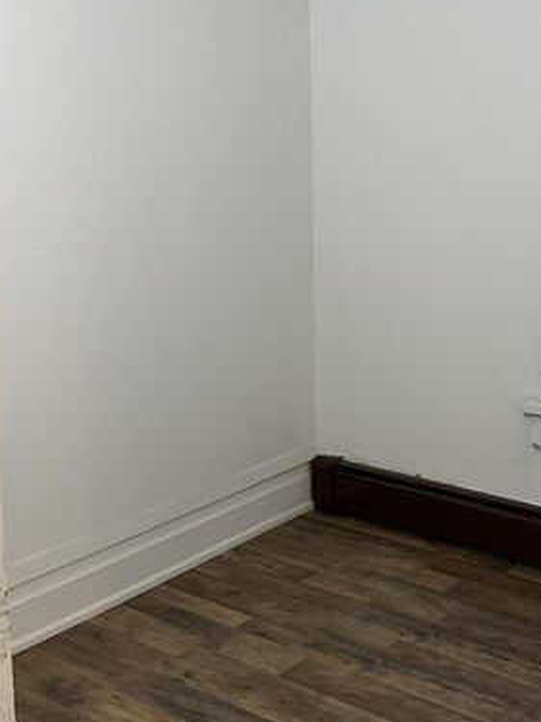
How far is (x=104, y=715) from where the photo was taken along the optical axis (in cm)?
282

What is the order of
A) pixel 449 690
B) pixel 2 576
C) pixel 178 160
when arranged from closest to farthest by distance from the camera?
pixel 2 576 < pixel 449 690 < pixel 178 160

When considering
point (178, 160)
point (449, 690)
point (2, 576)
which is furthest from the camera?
point (178, 160)

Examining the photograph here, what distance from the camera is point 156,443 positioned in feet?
11.3

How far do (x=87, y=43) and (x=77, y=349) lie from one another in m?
0.81

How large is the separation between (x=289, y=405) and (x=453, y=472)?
0.59 m

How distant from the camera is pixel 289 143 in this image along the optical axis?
12.1 feet

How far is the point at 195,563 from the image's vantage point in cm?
359

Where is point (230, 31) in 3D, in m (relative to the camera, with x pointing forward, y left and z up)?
(3.42, 0.12, 0.98)

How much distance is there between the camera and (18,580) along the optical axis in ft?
10.2

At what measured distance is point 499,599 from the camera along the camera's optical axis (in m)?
3.29

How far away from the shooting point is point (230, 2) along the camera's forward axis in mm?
3404

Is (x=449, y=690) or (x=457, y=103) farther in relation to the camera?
(x=457, y=103)

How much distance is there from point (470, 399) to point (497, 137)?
813 millimetres

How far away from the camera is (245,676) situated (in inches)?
116

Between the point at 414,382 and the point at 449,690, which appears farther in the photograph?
the point at 414,382

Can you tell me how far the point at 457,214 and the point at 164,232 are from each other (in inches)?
34.5

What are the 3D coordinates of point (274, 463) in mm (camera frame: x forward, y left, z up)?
(3821, -16, -332)

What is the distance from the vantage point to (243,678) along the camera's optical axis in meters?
2.95

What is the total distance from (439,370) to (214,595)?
97 cm

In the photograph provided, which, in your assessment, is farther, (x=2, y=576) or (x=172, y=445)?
(x=172, y=445)

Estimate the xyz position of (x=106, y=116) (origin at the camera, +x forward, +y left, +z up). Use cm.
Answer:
(313, 44, 66)

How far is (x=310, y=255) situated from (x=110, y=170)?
90 centimetres
